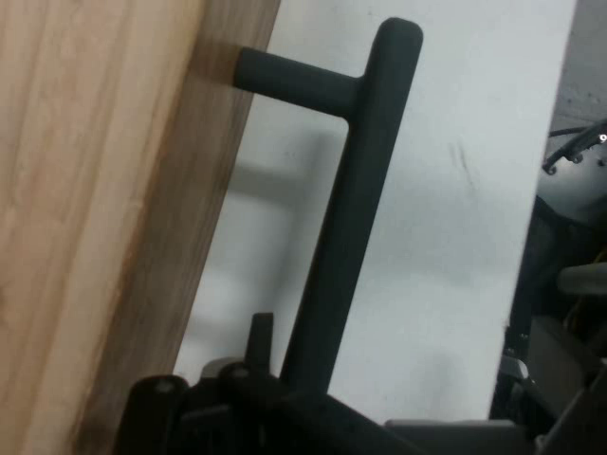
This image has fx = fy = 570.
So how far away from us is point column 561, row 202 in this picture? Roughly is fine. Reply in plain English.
Estimated at 0.72m.
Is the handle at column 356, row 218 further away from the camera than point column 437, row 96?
No
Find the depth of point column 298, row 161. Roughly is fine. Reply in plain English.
Roughly 0.26m from the viewpoint.
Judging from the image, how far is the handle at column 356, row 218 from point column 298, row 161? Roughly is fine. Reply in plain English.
Around 0.09m, point to point.
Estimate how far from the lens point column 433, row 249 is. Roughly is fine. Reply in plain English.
The depth is 0.26m.
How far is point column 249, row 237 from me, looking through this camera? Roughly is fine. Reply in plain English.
Close to 0.26m.
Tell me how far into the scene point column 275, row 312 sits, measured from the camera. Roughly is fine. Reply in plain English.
About 0.25m from the camera.
